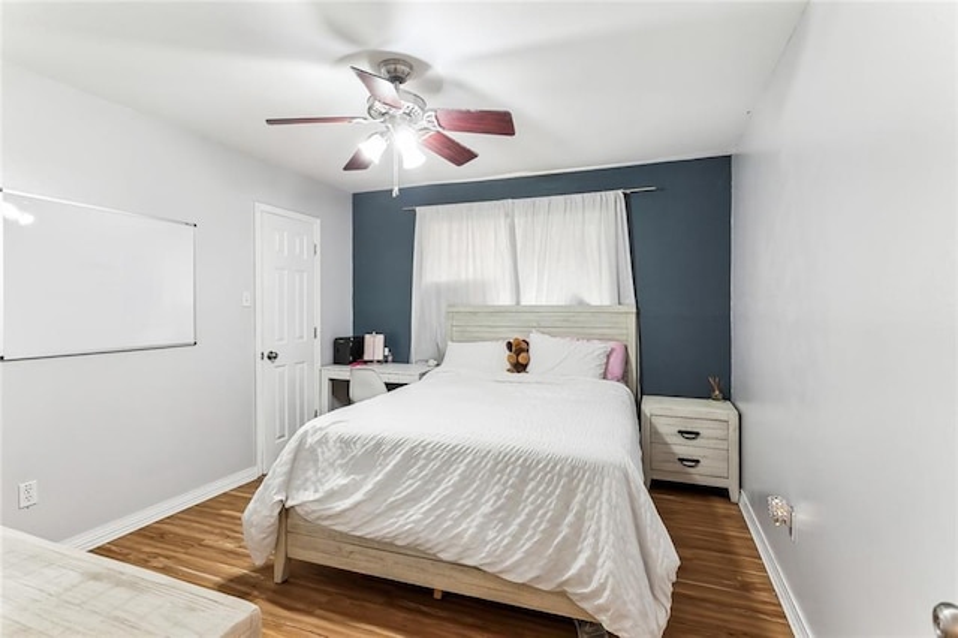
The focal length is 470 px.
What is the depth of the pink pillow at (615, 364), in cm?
348.0
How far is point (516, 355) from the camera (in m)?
3.535
